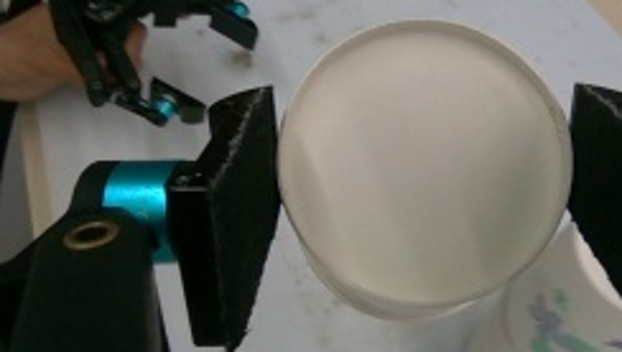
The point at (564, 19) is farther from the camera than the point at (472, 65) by 15.6 inches.
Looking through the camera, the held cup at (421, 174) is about 4.0 inches away.
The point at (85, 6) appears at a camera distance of 15.0 inches.
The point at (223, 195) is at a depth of 3.2 inches.
